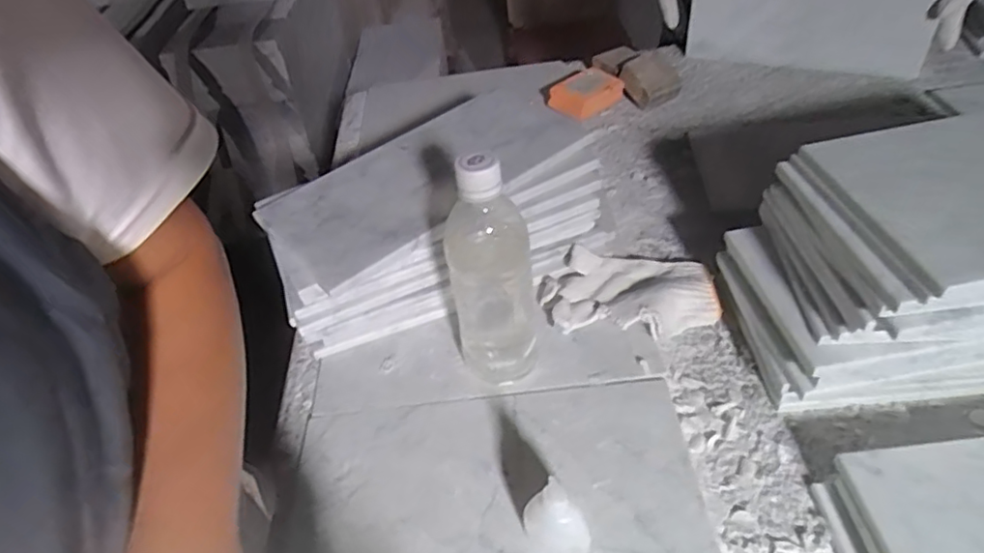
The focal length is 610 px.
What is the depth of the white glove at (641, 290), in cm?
57.0
